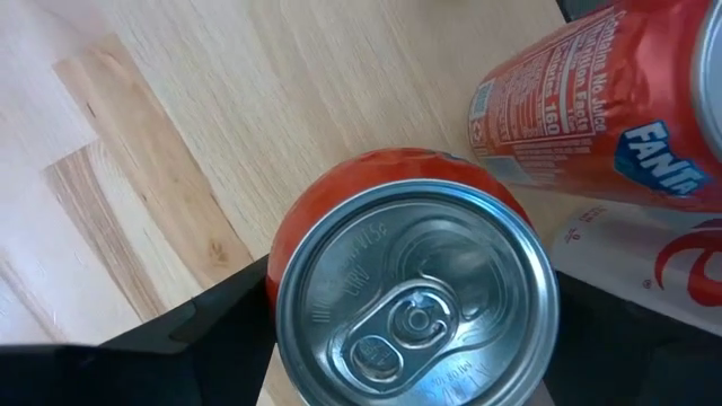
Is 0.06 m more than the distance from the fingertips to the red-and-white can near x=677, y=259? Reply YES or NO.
NO
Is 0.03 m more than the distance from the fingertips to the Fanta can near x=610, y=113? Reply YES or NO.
NO
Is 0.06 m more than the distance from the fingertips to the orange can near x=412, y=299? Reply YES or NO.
YES
